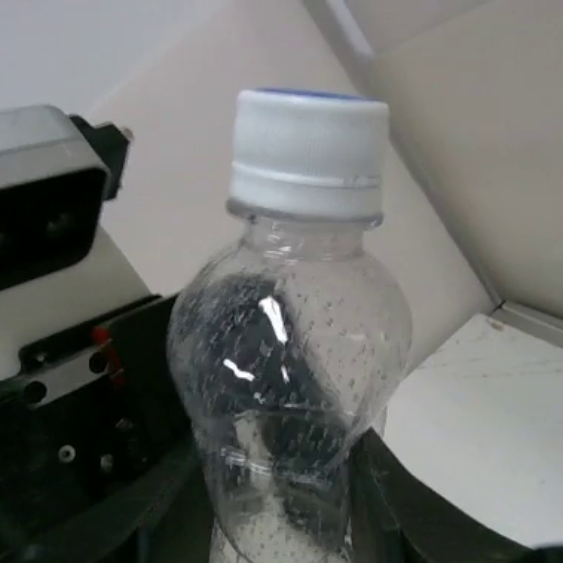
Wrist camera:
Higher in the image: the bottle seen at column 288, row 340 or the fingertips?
the bottle seen at column 288, row 340

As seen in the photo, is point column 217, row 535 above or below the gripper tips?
below

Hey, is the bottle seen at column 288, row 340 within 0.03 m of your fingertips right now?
no

